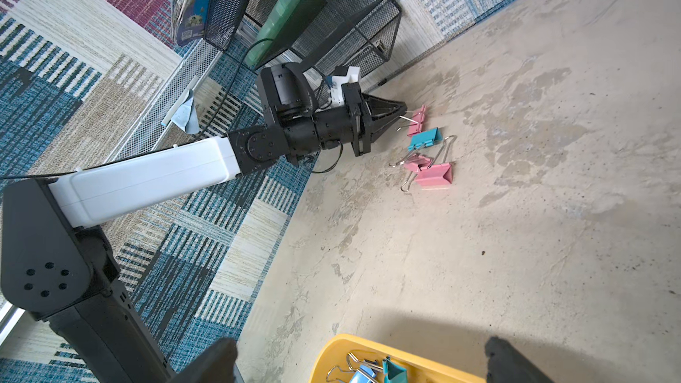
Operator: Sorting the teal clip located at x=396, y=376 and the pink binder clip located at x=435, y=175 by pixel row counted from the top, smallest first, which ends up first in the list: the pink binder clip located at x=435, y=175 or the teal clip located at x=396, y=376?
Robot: the pink binder clip
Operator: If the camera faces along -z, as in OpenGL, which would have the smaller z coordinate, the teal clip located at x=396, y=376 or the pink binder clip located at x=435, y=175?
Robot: the pink binder clip
